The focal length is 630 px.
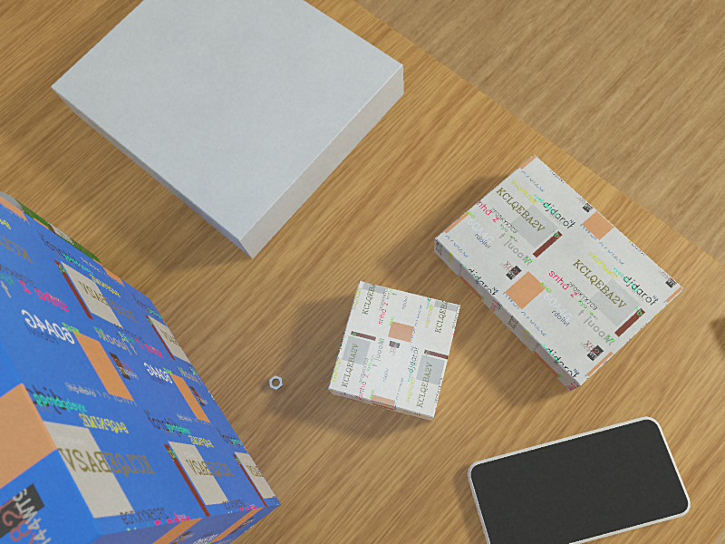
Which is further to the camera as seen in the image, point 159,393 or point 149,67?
point 149,67

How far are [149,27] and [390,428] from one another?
40.4 cm

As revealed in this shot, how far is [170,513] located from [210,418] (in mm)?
179

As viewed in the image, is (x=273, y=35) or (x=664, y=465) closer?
(x=664, y=465)

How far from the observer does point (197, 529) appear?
310mm

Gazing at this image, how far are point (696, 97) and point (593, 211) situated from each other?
1.255 m

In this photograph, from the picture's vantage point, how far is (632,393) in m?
0.469

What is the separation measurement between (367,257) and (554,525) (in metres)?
0.242

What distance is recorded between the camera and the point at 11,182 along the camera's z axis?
1.871 feet

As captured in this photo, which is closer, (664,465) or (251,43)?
(664,465)

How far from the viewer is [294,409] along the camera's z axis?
485 millimetres

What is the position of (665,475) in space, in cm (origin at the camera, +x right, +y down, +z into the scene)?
(21.3, 14.3, 44.2)

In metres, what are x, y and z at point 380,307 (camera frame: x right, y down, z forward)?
(0.013, 0.027, 0.473)

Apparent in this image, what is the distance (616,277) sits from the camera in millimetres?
465

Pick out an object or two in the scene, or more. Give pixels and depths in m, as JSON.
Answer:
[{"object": "box", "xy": [234, 103], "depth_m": 0.526}, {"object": "phone", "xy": [579, 487], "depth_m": 0.444}]

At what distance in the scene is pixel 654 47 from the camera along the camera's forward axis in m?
1.559

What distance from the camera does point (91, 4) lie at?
2.060 ft

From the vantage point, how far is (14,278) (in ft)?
0.902
